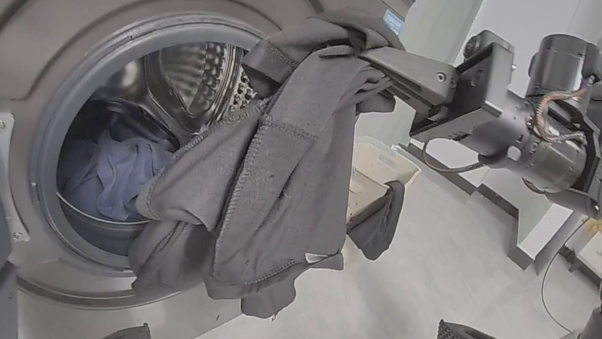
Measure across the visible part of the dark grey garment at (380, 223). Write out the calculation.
True size ≈ 18.8 cm
Endpoints: (359, 248), (403, 198)
Apparent size = √((403 − 359)² + (248 − 198)²) = 67 px
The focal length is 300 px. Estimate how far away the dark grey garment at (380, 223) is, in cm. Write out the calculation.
Distance = focal length × true size ÷ apparent size = 300 × 18.8 ÷ 67 = 84.2 cm
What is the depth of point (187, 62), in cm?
55.2
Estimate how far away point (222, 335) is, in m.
0.640
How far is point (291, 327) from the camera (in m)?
0.728
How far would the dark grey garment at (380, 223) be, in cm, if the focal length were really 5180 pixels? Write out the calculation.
Distance = focal length × true size ÷ apparent size = 5180 × 18.8 ÷ 67 = 1453.5 cm
